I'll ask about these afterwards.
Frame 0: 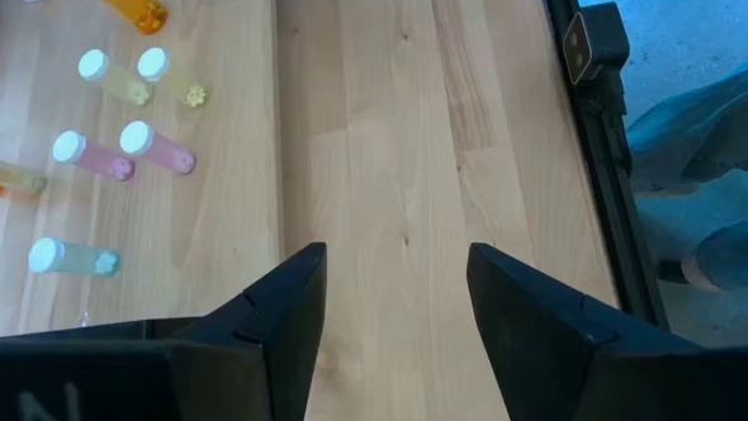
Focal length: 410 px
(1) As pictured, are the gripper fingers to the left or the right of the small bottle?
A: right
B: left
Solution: A: right
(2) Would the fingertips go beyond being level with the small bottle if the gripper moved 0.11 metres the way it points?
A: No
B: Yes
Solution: A: No
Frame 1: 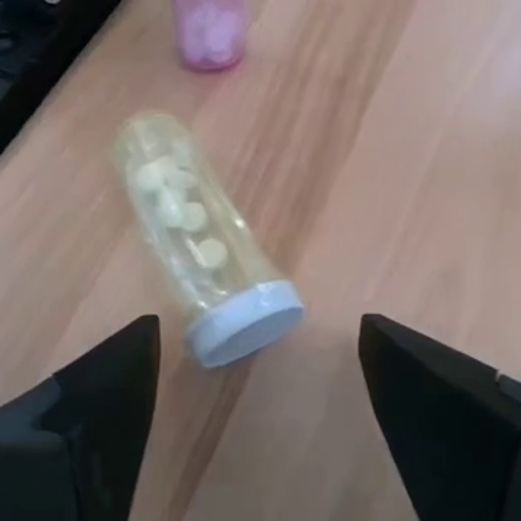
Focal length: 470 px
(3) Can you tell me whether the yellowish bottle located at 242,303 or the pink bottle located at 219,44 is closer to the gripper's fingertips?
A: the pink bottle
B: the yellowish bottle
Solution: B: the yellowish bottle
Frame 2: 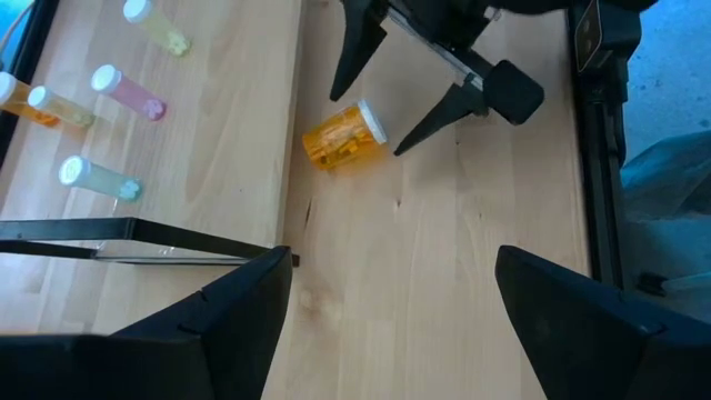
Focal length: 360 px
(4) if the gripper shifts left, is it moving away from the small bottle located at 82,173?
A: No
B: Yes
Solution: A: No
